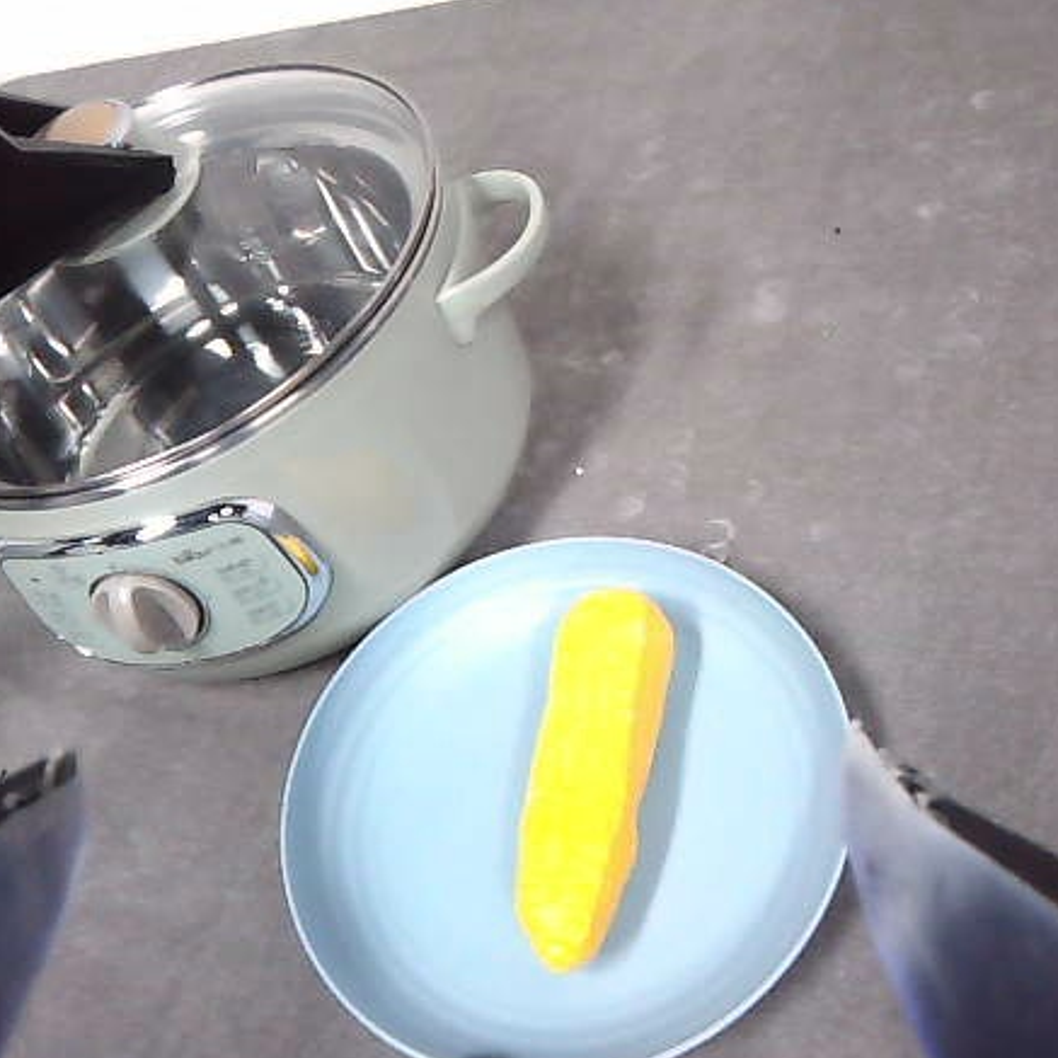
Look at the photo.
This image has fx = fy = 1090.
**Measure the width of the corn from the image. (Unit: meters) No need to be exact.**
0.04

**Find which of the plate and the lid lies farther from the camera.**
lid

**how far away is the corn located at column 599, row 768 from the lid located at column 238, row 262
(Unit: meters) No need to be exact.**
0.32

